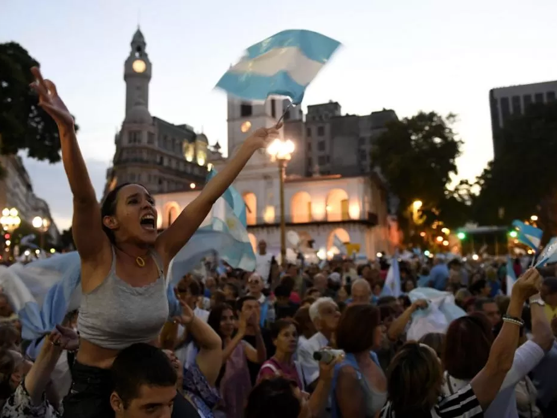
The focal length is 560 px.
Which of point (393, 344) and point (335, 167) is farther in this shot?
point (335, 167)

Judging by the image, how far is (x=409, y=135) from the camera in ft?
169

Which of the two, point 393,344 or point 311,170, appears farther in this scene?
point 311,170

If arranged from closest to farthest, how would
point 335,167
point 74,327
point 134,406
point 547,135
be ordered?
point 134,406 < point 74,327 < point 547,135 < point 335,167

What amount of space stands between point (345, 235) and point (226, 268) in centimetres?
3618

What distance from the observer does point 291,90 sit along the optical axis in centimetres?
368

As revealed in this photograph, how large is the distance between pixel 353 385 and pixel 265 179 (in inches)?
2074

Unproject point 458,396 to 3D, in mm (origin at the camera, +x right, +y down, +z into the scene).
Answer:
(948, 987, 2968)

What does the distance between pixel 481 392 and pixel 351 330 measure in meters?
1.47

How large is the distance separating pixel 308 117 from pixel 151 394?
77544 mm

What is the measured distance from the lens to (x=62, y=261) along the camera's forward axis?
584cm

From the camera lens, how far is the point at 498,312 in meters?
6.58

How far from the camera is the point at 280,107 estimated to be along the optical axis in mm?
58655

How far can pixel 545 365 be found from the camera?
196 inches

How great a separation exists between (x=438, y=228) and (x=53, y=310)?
176 ft

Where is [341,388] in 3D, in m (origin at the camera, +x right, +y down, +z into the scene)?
(0.45, 1.26, 3.98)

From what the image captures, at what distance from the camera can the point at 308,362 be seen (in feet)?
18.2

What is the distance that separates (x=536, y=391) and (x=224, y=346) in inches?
110

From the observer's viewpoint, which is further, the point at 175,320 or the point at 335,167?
the point at 335,167

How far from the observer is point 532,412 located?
14.2 feet

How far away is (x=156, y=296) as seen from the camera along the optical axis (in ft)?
8.52

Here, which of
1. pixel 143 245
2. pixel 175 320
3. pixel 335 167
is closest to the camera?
pixel 143 245

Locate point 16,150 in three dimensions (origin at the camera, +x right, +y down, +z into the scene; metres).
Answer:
(-13.21, -2.96, 28.50)
